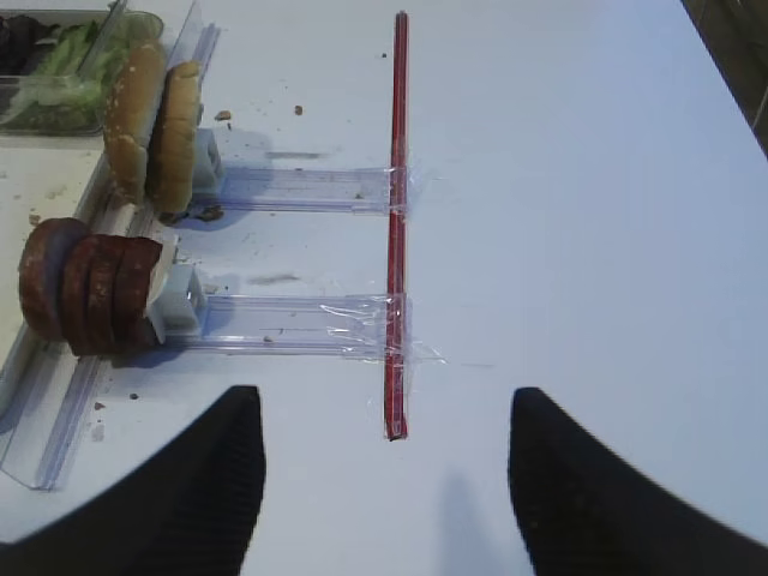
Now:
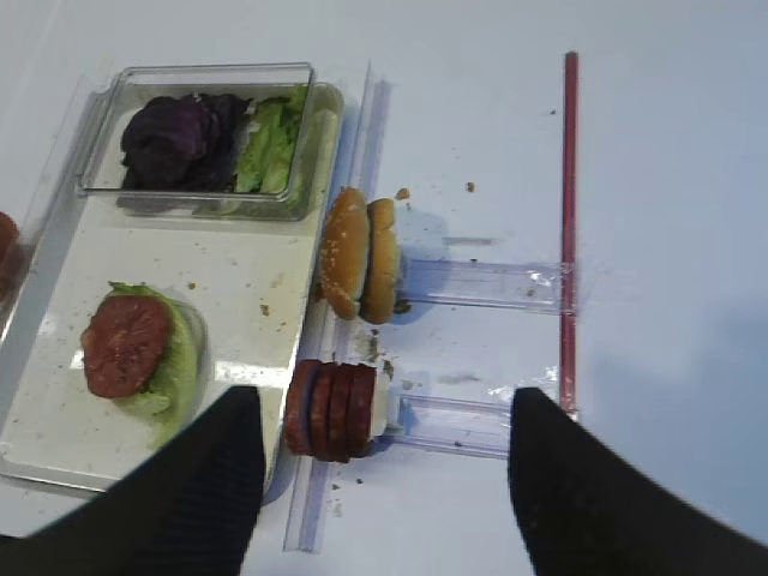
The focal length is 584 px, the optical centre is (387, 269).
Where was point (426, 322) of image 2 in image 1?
[240, 227]
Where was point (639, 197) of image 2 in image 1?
[466, 120]
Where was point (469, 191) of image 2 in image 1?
[297, 114]
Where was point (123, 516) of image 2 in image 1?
on the gripper
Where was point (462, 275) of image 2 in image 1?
[285, 184]
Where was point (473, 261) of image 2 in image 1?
[298, 169]
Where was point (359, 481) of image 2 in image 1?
[133, 397]
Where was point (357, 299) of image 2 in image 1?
[143, 144]
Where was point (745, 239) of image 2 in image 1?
[566, 151]
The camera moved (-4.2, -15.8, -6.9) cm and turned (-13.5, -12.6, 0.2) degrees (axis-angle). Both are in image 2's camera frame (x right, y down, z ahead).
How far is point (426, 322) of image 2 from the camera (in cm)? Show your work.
Match in image 1: (240, 227)
Lens distortion: small
Corrected for the turn = (240, 227) rotated by (13.5, 12.6, -0.2) degrees = (368, 87)
Shift in y = 87 - 322 = -235 px
Pixels from centre = 87 - 269 = -182 px
Depth = (focal length × move down - pixels from centre × move ahead) / shift = (584 × (-15.8) - (-182) × (-6.9)) / (-235) = (-9227.2 - 1255.8) / (-235) = -10483 / (-235) = 44.6 cm
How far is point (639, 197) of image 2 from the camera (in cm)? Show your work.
Match in image 1: (466, 120)
Lens distortion: small
Corrected for the turn = (466, 120) rotated by (13.5, 12.6, -0.2) degrees = (618, -55)
Shift in y = -55 - 197 = -252 px
Pixels from centre = -55 - 269 = -324 px
Depth = (focal length × move down - pixels from centre × move ahead) / shift = (584 × (-15.8) - (-324) × (-6.9)) / (-252) = (-9227.2 - 2235.6) / (-252) = -11462.8 / (-252) = 45.5 cm
